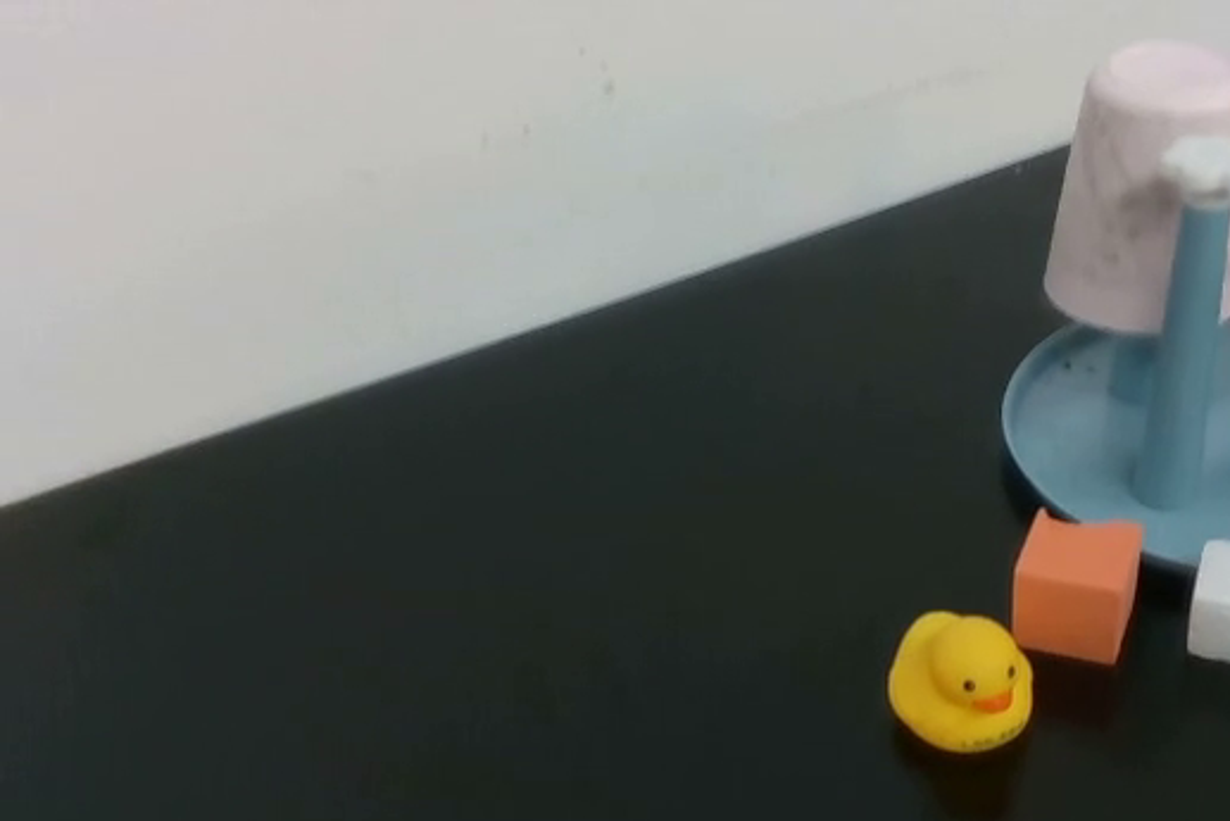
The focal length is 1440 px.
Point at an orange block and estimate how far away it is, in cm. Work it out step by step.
Location: (1076, 569)
Endpoints: (1063, 655), (1083, 525)
Size in pixels = √((1083 - 1063)² + (655 - 525)²) = 132 px
Physical size ≈ 4.6 cm
Distance = focal length × physical size / size in pixels = 1440 × 4.6 / 132 = 50.2 cm
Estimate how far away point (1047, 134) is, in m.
0.842
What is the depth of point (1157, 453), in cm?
55.5
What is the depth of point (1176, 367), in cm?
52.9
